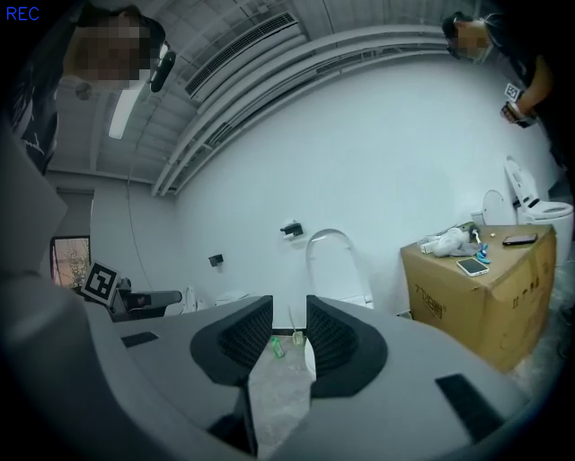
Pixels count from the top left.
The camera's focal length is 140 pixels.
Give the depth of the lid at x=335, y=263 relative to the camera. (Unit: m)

Around 0.87 m.

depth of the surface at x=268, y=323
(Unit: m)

Depth: 0.10 m.

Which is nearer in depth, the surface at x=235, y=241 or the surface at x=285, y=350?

The surface at x=285, y=350 is in front.

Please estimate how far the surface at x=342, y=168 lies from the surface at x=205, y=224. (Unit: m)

That's roughly 1.81 m.

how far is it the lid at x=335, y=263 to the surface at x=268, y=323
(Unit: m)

That's roughly 0.85 m.

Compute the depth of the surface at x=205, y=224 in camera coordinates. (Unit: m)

That's 1.74 m.

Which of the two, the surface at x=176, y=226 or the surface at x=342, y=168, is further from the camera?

Probably the surface at x=176, y=226.

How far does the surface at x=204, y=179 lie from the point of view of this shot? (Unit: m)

1.77 m, roughly.

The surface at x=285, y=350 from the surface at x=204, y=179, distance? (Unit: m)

Estimated: 2.34 m.

